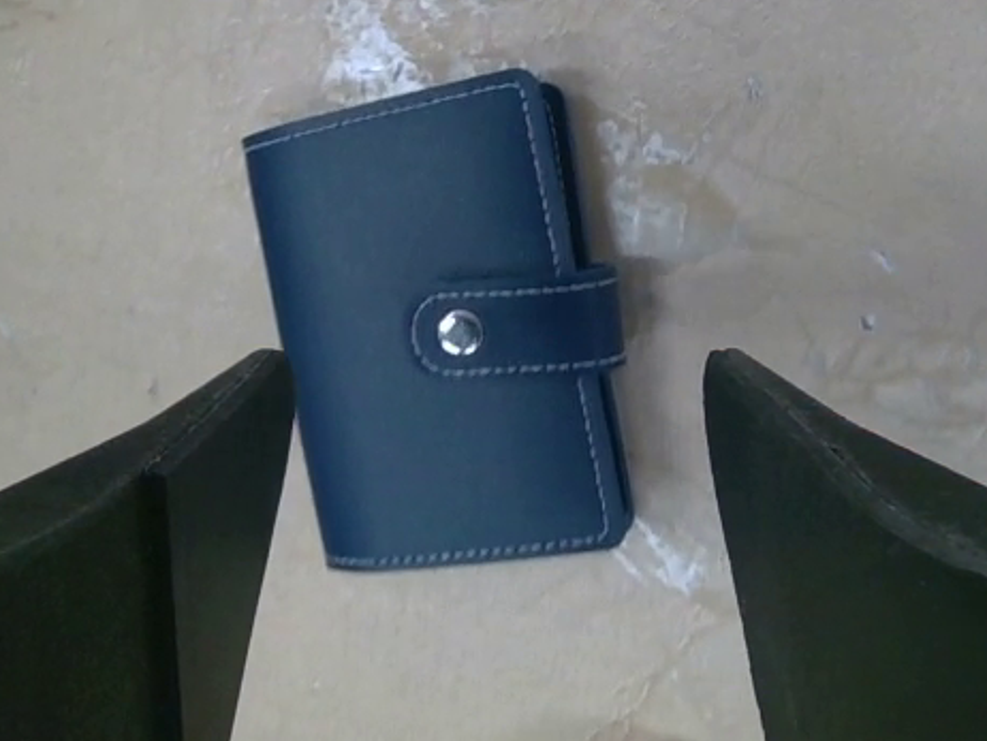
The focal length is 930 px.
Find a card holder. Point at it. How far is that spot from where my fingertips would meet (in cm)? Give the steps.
Where the fingertips would meet: at (496, 369), depth: about 15.0 cm
Card holder: at (447, 306), depth: about 19.4 cm
Ahead = object depth - fingertip depth = 19.4 - 15.0 = 4.4 cm
Right of the fingertips: about -1.1 cm
Down from the fingertips: about -0.8 cm
Total distance = sqrt(ahead^2 + right^2 + down^2) = sqrt(4.4^2 + (-1.1)^2 + (-0.8)^2) = 4.6 cm
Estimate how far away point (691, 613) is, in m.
0.213
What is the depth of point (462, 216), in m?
0.195
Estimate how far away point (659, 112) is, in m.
0.200
